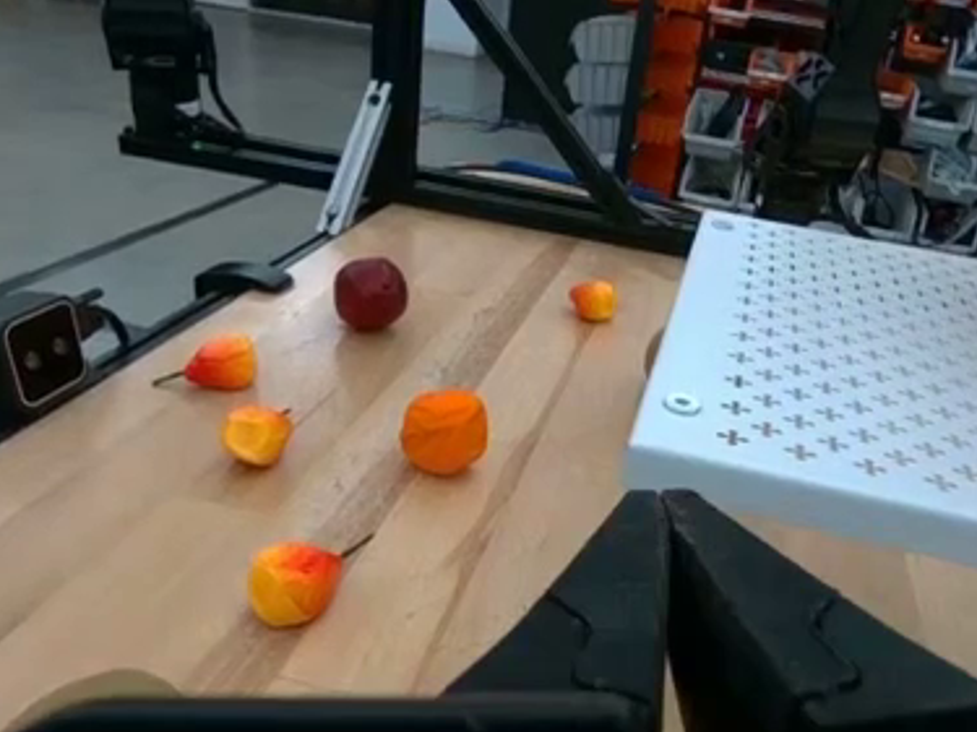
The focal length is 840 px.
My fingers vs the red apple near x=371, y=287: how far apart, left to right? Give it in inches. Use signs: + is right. -5.5
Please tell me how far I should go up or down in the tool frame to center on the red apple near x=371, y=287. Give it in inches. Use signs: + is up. -3.0
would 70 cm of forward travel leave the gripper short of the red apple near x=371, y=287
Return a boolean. False
